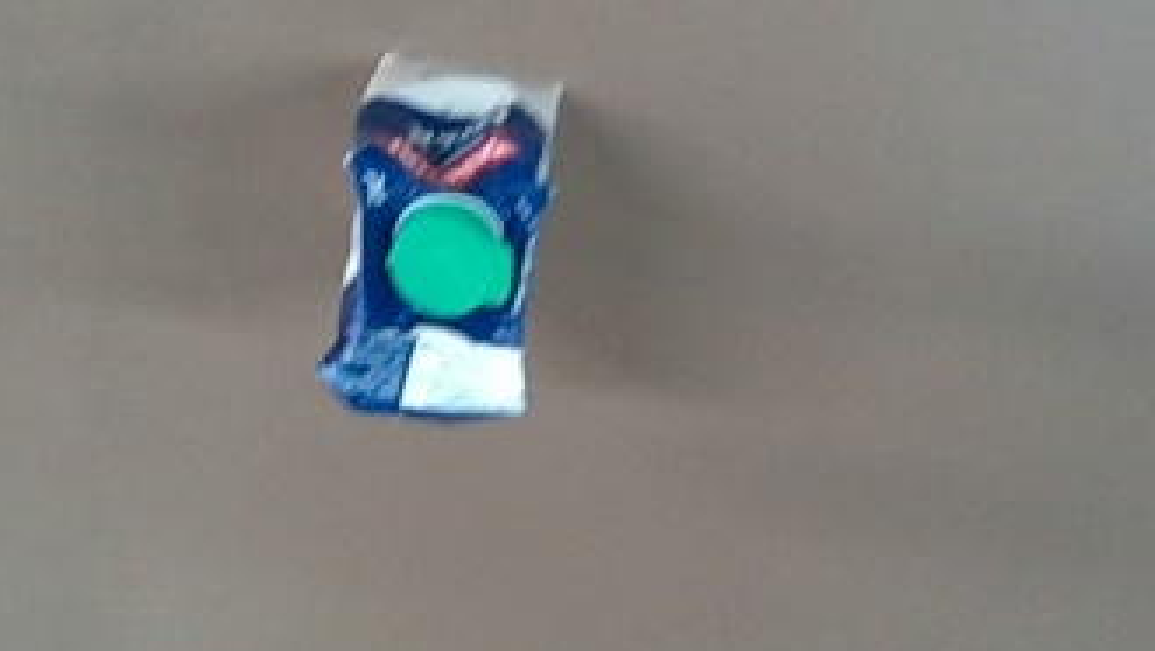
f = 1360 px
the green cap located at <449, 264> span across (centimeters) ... 3.6
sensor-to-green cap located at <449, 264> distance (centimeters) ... 38.5
